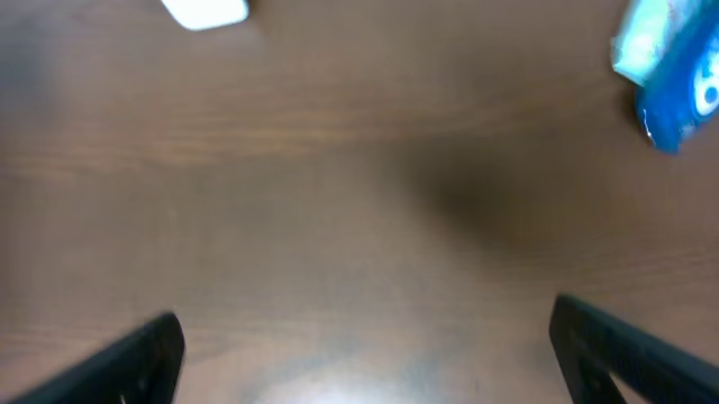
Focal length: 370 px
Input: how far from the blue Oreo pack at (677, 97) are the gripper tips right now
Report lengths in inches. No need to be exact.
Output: 13
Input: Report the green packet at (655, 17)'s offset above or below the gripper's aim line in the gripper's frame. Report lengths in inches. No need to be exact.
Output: up 3
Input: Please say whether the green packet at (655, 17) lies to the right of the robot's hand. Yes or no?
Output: yes
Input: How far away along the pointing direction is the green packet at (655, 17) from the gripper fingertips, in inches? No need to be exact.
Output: 11
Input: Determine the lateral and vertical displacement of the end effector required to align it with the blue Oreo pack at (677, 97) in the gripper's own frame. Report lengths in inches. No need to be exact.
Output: right 10, up 1
